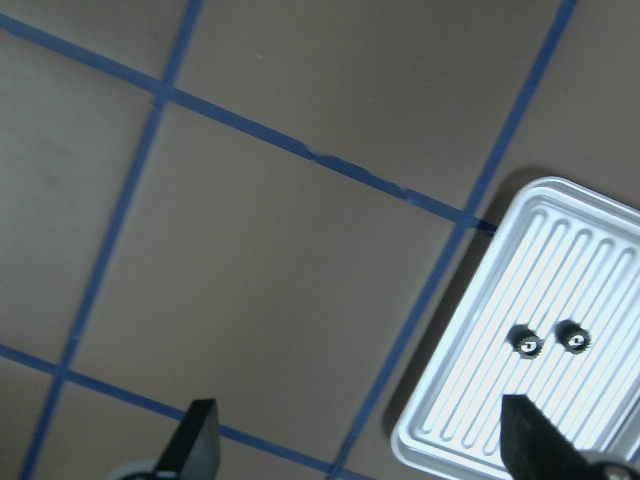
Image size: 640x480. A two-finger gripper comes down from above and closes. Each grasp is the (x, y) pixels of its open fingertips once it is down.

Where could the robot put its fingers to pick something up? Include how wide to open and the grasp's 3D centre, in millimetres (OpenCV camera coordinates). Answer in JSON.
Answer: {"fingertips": [[553, 355], [590, 317]], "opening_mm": 42, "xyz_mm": [199, 77, 371]}

